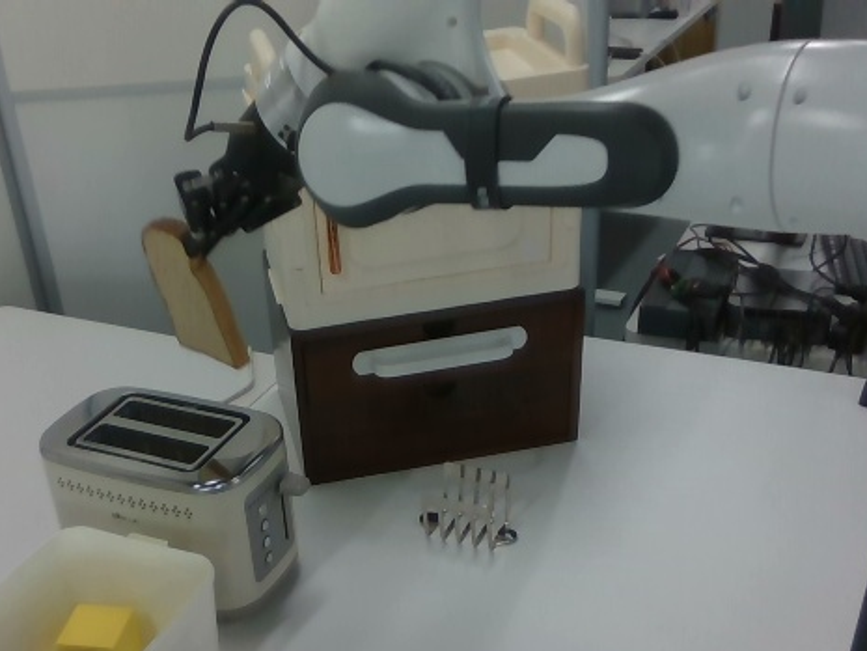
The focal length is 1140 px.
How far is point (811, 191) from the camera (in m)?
0.629
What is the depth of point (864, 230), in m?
0.641
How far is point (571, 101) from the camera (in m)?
0.676
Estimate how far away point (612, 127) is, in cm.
65.5
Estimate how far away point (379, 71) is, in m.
0.816
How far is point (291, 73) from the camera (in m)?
0.853
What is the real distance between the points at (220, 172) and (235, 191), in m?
0.022
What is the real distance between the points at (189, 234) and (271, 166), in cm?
13.9
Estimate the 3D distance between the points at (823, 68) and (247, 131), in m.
0.444
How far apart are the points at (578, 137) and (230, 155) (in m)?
0.352
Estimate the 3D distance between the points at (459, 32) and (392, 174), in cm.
13.3
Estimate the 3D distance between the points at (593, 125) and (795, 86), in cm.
10.9
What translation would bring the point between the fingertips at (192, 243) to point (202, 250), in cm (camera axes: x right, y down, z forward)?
0.9, 0.7, -0.3
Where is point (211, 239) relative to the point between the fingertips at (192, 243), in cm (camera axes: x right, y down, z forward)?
1.9, -0.1, -1.5
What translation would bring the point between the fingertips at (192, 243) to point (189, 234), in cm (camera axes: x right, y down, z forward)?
0.0, -0.4, -2.6
